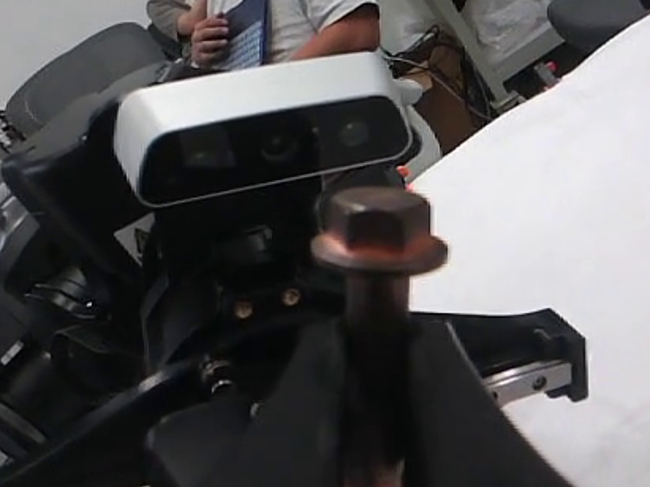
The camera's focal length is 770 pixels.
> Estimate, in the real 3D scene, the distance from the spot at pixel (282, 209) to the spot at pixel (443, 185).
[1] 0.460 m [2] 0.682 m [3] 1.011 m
1
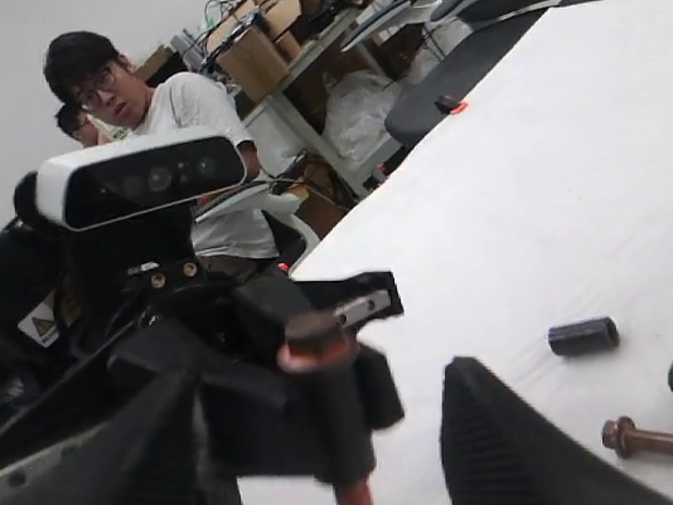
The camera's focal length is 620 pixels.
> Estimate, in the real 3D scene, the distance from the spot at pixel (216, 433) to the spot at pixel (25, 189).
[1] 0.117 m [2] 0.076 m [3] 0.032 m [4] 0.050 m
1
